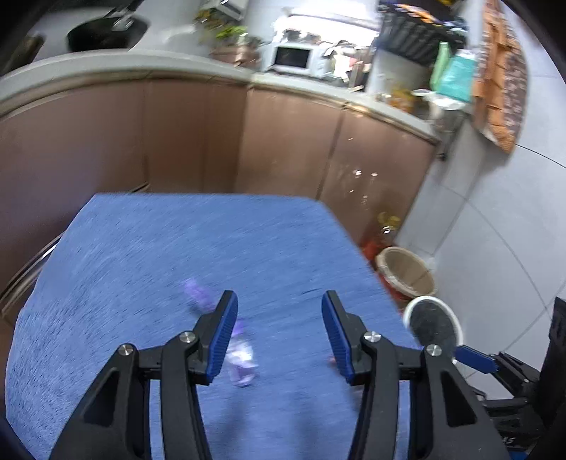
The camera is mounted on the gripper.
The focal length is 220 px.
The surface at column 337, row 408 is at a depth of 6.9 inches.
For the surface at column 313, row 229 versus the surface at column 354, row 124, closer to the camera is the surface at column 313, row 229.
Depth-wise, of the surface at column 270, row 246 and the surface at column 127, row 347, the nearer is the surface at column 127, row 347.
